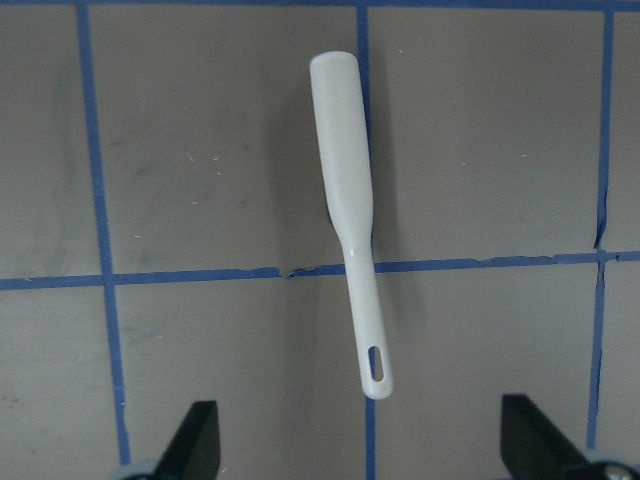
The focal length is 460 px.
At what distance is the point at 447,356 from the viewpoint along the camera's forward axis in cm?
45.8

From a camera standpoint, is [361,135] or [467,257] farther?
[467,257]

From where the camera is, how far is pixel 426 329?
0.451 meters

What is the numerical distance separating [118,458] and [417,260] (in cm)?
34.0

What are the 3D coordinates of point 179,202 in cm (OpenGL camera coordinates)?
(-12.5, 3.5, -41.0)

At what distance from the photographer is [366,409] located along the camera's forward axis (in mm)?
457

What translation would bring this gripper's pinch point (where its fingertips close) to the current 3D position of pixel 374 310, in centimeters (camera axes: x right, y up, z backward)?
(3.0, 0.3, -21.1)

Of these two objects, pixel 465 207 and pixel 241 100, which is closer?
pixel 241 100

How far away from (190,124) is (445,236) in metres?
0.253

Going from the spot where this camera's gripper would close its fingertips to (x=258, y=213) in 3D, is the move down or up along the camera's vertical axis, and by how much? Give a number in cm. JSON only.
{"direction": "up", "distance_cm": 8.3}

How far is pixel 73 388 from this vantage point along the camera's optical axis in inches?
16.70

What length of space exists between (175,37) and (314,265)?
0.753 ft

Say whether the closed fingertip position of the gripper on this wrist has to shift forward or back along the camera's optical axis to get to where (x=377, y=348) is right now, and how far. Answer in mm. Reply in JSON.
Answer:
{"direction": "forward", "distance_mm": 212}

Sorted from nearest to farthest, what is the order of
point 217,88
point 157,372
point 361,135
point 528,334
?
point 361,135 → point 217,88 → point 157,372 → point 528,334

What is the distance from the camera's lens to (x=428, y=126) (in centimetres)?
42.1

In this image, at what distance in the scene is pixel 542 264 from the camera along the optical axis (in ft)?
1.488

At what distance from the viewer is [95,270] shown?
0.411m

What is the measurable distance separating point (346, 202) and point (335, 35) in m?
0.150

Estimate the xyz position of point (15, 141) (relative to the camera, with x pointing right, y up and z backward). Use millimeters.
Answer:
(-257, 84, -388)

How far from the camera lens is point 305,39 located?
1.312ft

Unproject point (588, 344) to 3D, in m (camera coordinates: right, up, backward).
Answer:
(0.272, -0.105, -0.472)

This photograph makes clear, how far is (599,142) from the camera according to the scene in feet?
1.448

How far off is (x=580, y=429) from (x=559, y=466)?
0.457m

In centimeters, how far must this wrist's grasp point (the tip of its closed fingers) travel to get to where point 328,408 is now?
31.1

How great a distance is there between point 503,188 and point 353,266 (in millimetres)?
173

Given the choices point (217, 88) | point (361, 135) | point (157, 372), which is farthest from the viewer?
point (157, 372)
